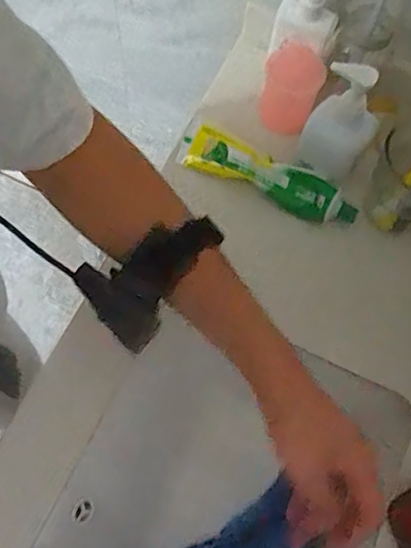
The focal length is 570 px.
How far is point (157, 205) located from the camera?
0.387 meters

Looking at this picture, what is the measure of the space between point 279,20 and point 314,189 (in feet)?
0.625

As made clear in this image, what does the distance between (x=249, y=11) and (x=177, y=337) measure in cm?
39.4

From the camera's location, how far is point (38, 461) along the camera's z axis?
52.9 cm

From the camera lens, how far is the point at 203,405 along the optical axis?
0.537 m

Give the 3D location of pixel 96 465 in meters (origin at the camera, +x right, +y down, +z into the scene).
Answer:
(-0.104, 0.181, 0.538)

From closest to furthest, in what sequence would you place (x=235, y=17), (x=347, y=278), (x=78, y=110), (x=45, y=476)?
1. (x=78, y=110)
2. (x=45, y=476)
3. (x=347, y=278)
4. (x=235, y=17)

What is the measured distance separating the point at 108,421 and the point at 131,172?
26.3 centimetres

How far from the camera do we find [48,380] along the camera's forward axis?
20.95 inches

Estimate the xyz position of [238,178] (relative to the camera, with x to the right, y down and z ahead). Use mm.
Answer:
(35, -102, 613)

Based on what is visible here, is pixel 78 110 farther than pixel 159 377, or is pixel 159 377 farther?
pixel 159 377

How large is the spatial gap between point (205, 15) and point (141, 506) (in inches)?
22.29

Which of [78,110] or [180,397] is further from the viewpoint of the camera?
[180,397]

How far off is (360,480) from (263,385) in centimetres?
8.9

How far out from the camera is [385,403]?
0.564m

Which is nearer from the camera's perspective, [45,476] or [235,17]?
[45,476]

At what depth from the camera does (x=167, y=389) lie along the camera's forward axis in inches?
21.21

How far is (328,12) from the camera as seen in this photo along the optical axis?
594 mm

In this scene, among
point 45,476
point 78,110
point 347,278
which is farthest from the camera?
point 347,278

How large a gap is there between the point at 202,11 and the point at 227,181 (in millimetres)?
233

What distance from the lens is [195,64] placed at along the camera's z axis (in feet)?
2.602

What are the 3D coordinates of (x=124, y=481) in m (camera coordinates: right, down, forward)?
(-0.078, 0.199, 0.544)

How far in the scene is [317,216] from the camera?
1.985 feet
